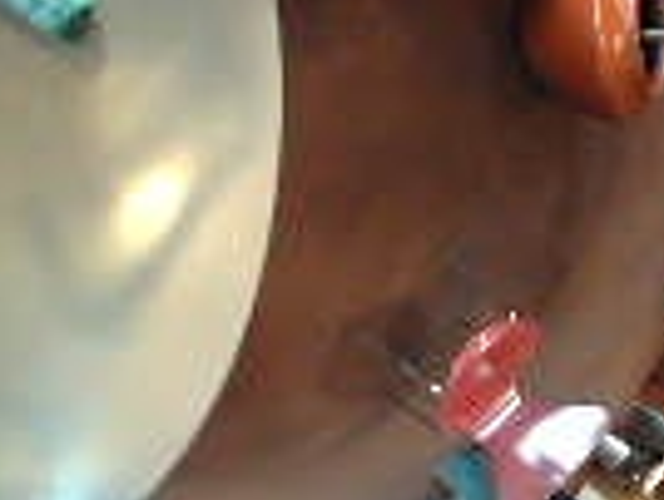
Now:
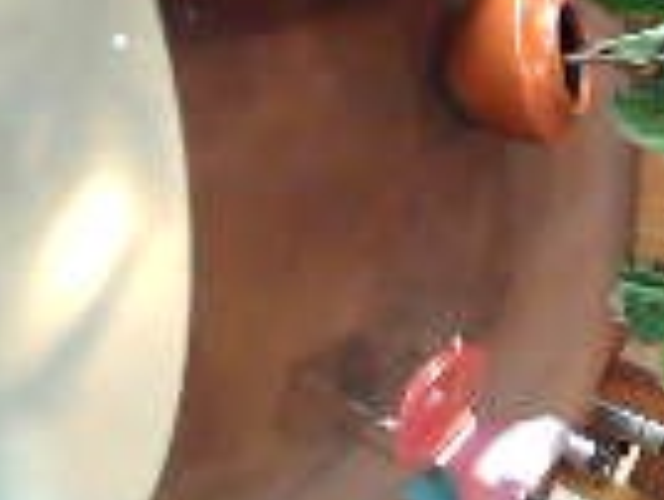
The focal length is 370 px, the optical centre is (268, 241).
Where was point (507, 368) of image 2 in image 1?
[553, 358]
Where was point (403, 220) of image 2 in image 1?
[469, 185]
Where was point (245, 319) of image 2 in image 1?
[302, 270]
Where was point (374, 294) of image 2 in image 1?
[433, 259]
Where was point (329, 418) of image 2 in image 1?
[375, 381]
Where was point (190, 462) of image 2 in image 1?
[235, 409]
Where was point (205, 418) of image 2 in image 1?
[254, 365]
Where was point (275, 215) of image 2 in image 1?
[340, 168]
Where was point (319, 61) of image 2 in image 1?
[393, 15]
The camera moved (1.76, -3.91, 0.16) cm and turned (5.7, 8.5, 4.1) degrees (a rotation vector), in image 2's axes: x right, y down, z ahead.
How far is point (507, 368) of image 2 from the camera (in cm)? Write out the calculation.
Same point in image 1: (553, 358)
Lens distortion: too large to triangulate
Depth by eye ≈ 224.6 cm
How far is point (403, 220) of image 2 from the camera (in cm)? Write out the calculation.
Same point in image 1: (469, 185)
Lens distortion: too large to triangulate
Depth by eye ≈ 140.9 cm
